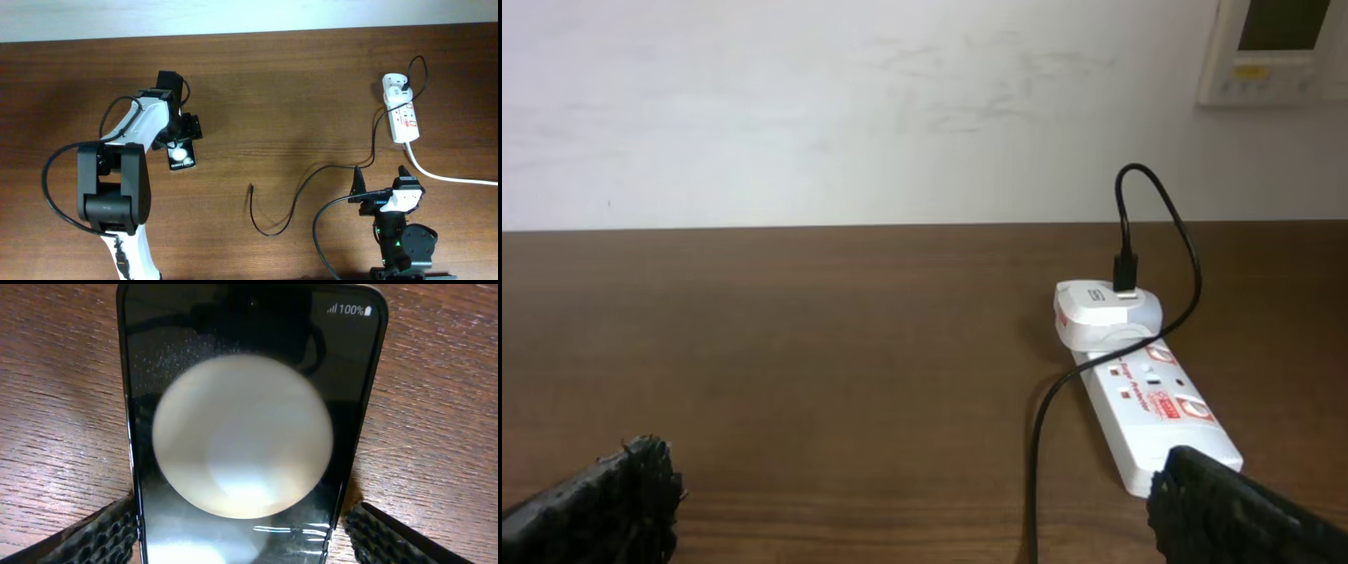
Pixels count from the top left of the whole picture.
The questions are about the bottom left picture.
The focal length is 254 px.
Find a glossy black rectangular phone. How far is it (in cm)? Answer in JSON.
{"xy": [225, 335], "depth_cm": 7.3}
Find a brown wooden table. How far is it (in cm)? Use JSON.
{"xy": [46, 400], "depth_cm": 8.4}
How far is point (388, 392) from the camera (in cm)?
8.2
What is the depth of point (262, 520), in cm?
9.4
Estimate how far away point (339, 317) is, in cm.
7.1
